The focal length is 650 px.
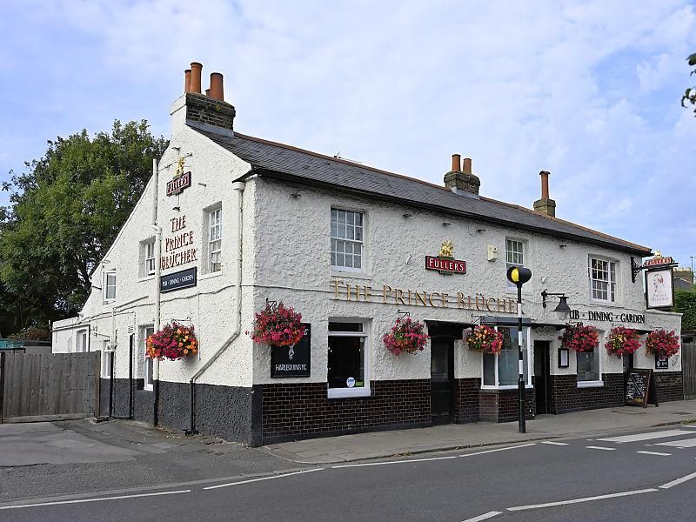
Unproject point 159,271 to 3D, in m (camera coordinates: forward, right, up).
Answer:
(17.22, -4.95, -0.26)

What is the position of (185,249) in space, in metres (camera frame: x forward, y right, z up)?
(16.08, -3.98, 0.29)

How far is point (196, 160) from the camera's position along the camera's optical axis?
16.0 meters

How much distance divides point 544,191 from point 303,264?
15402 mm

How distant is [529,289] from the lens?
1903 centimetres

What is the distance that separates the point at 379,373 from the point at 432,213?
4352 millimetres

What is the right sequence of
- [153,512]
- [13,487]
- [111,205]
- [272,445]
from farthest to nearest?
[111,205] → [272,445] → [13,487] → [153,512]

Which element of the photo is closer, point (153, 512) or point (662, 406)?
point (153, 512)

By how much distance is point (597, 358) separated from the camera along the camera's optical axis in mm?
20922

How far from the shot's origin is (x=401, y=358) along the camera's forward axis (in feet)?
50.5

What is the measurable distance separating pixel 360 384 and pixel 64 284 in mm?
23977

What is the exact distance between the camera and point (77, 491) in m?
9.20

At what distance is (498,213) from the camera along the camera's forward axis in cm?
1961

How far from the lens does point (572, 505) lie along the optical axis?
7.73 meters

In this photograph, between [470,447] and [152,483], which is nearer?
[152,483]

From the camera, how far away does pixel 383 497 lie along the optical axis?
840 centimetres

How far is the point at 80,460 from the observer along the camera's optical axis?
469 inches

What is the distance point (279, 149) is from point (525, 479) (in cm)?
1108

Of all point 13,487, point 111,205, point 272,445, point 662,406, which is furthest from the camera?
point 111,205

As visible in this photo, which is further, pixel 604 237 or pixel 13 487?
pixel 604 237

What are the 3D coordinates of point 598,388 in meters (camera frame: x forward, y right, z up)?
(20.55, 7.87, -4.00)

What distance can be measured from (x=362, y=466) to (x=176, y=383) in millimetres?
6528

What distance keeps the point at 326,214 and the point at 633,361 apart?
13.3 meters
